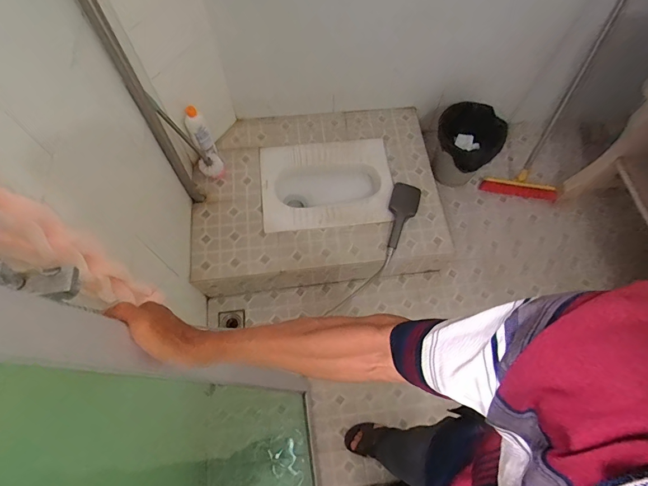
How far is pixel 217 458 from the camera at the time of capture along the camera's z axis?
1199 millimetres

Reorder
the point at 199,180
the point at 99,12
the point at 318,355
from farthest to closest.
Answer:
the point at 199,180 → the point at 99,12 → the point at 318,355

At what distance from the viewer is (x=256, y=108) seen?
1515 mm

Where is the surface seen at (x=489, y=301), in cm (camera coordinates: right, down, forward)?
(60.1, 21.3, 137.0)

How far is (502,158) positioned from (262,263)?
1134 mm

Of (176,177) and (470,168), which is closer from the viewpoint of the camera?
(176,177)

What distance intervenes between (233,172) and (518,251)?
3.787 ft

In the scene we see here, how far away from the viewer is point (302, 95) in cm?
149.5

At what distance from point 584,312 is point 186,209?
1.301m

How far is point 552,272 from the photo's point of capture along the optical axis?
1.463 meters

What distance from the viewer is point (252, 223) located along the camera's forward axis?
4.387 ft

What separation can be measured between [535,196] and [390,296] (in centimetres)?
70.8

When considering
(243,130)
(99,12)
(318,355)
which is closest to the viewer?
(318,355)

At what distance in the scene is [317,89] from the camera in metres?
1.476

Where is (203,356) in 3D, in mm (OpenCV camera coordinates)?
(-135, 127, 421)

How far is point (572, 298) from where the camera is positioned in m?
0.248

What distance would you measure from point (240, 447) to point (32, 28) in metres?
1.223

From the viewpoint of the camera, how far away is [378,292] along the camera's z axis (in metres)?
1.453

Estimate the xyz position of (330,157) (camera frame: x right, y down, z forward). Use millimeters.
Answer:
(27, -334, 1474)

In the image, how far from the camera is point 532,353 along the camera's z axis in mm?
234

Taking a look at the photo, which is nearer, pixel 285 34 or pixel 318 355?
pixel 318 355

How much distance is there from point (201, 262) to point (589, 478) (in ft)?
4.031

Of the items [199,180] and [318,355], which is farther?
[199,180]
